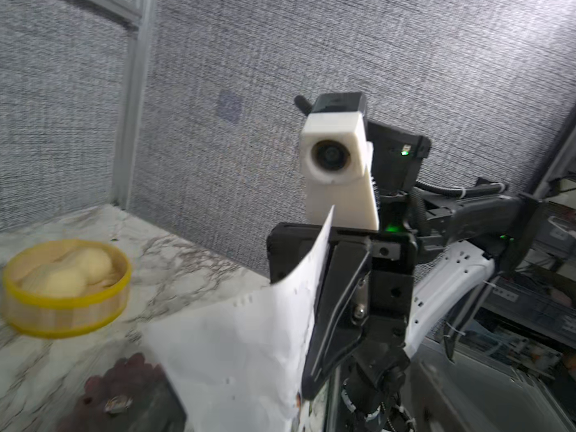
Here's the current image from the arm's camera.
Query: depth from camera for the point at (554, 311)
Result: approx. 157.2 centimetres
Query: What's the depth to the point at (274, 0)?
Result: approx. 61.2 centimetres
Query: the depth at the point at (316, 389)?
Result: approx. 12.5 centimetres
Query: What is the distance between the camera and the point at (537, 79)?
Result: approx. 54.3 centimetres
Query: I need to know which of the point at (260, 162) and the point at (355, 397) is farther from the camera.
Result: the point at (260, 162)
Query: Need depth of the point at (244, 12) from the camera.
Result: approx. 63.1 centimetres
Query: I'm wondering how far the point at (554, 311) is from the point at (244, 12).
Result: approx. 213.9 centimetres
